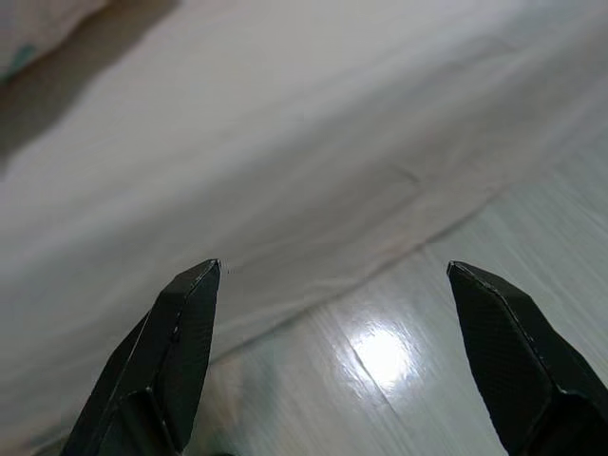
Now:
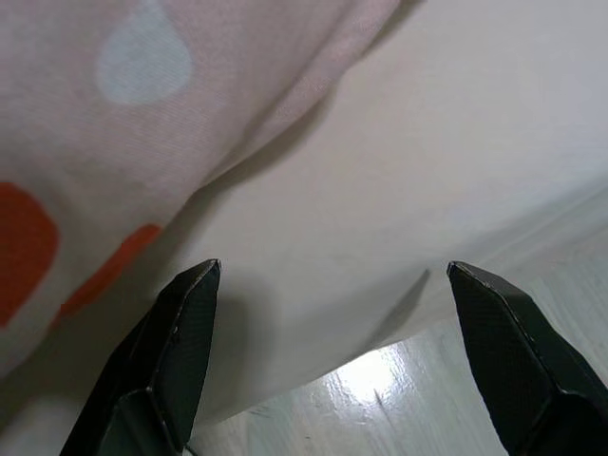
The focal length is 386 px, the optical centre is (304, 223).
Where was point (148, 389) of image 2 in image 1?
on the gripper
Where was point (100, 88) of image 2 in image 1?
out of view
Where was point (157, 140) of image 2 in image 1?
out of view
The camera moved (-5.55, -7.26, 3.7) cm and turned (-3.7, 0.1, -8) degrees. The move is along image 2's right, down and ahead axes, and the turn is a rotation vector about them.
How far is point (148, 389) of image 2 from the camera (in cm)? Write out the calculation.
In image 1: it moves with the camera, so can't triangulate
Depth by eye ≈ 6.6 cm
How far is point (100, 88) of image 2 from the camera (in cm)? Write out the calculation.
In image 1: out of view, so can't triangulate
Depth by eye ≈ 6.3 cm
